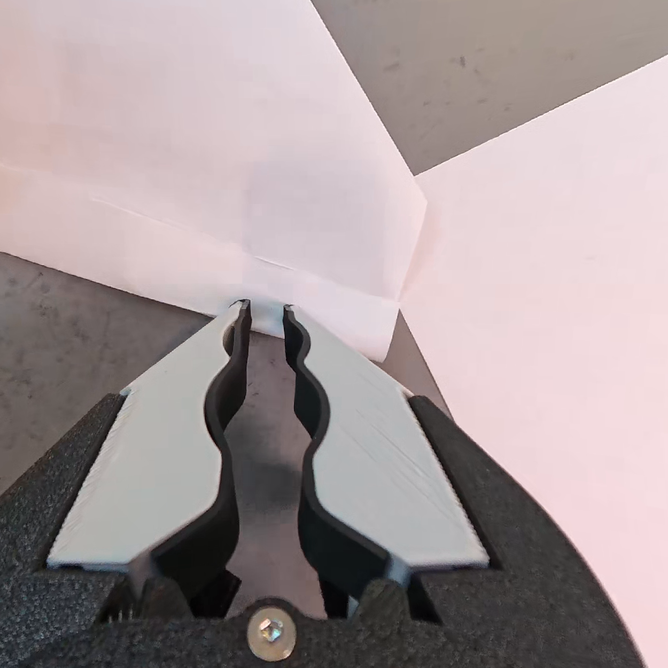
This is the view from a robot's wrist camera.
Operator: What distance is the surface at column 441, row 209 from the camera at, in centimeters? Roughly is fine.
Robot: Roughly 17 centimeters.
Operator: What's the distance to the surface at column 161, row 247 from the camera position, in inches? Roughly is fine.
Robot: Roughly 6 inches.
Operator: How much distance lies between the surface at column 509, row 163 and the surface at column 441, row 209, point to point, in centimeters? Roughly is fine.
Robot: Roughly 3 centimeters.
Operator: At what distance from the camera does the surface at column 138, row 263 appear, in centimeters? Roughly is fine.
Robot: Roughly 15 centimeters.
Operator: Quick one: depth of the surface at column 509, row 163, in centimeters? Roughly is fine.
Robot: Roughly 17 centimeters.
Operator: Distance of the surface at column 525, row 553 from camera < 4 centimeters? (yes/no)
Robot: No.
